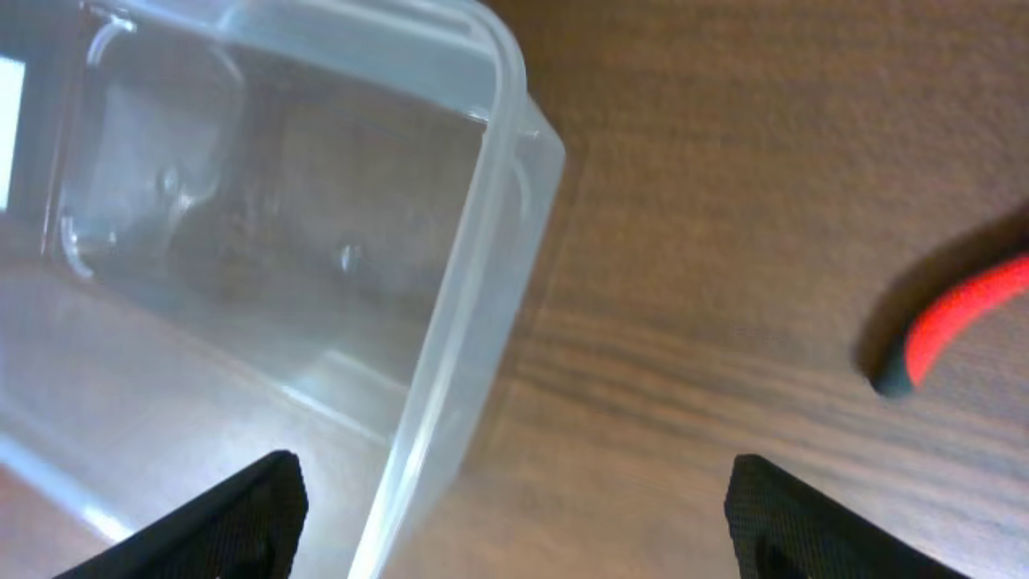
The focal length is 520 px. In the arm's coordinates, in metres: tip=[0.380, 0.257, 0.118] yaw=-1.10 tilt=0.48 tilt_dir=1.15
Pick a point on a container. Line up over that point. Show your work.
Container: at (283, 160)
Where the gripper would land: (607, 355)
Gap right in the picture ≈ -0.163 m
Gap up in the picture ≈ 0.088 m
Picture right, in the arm's axes = (cos(yaw), sin(yaw)) = (cos(-1.10), sin(-1.10)) = (0.454, -0.891)
Picture up, in the arm's axes = (-sin(yaw), cos(yaw)) = (0.891, 0.454)
Move = gap right · picture right + gap up · picture up = -0.163 · (0.454, -0.891) + 0.088 · (0.891, 0.454) = (0.004, 0.185) m
Goal = tip + move = (0.380, 0.257) + (0.004, 0.185) = (0.384, 0.442) m
Distance to move = √(0.004² + 0.185²) = 0.185 m
Lined up before moving (within 0.02 m)? 0.185 ≥ 0.02, so no
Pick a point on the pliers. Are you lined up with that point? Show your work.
Pliers: at (999, 283)
Where the gripper would land: (607, 355)
Gap right in the picture ≈ 0.123 m
Gap up in the picture ≈ 0.033 m
Picture right, in the arm's axes = (cos(yaw), sin(yaw)) = (cos(-1.10), sin(-1.10)) = (0.454, -0.891)
Picture up, in the arm's axes = (-sin(yaw), cos(yaw)) = (0.891, 0.454)
Move = gap right · picture right + gap up · picture up = 0.123 · (0.454, -0.891) + 0.033 · (0.891, 0.454) = (0.085, -0.095) m
Goal = tip + move = (0.380, 0.257) + (0.085, -0.095) = (0.465, 0.162) m
Distance to move = √(0.085² + (-0.095)²) = 0.127 m
Lined up (within 0.02 m)? 0.127 ≥ 0.02, so no
